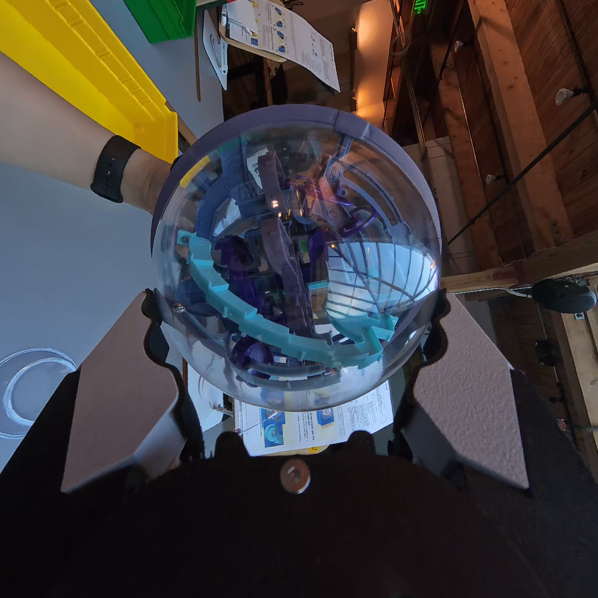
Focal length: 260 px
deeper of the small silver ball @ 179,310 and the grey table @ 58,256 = grey table
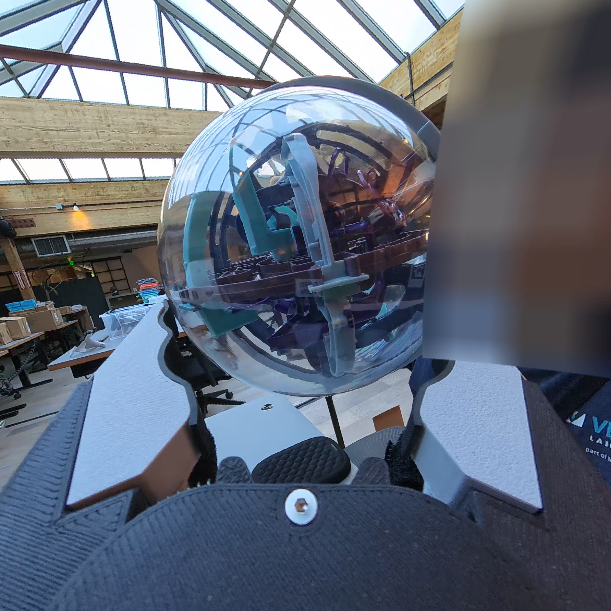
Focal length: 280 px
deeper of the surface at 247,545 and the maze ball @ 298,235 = maze ball @ 298,235
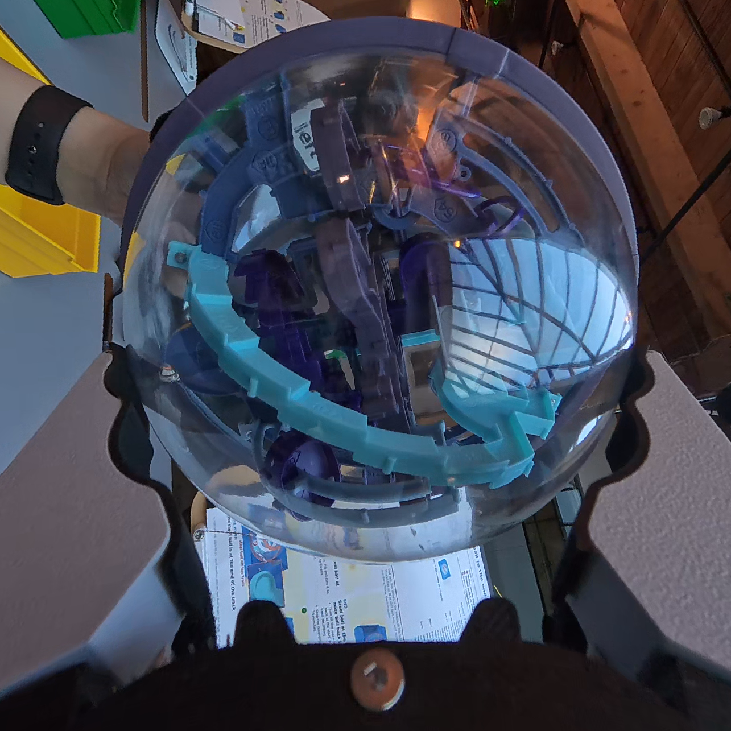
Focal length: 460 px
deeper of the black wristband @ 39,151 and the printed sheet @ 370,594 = printed sheet
